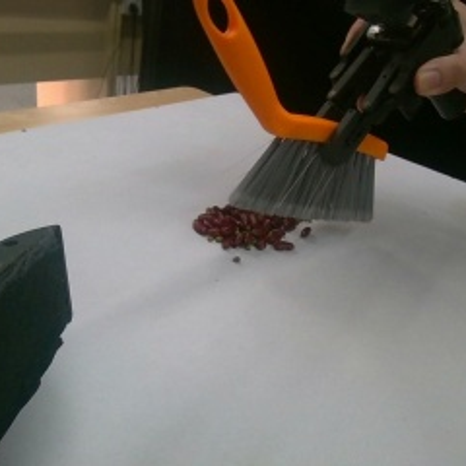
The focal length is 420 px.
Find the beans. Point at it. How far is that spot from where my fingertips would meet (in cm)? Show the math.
Where the fingertips would meet: pixel (268, 240), depth ≈ 11.2 cm
Beans: pixel (241, 228), depth ≈ 35.9 cm
Forward = object depth - fingertip depth = 35.9 - 11.2 = 24.7 cm
Right of the fingertips ≈ -0.1 cm
Down from the fingertips ≈ -0.6 cm
Distance = √(forward² + right² + down²) = √(24.7² + (-0.1)² + (-0.6)²) = 24.7 cm
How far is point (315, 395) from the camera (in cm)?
23.3
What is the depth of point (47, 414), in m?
0.193
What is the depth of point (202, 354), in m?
0.240
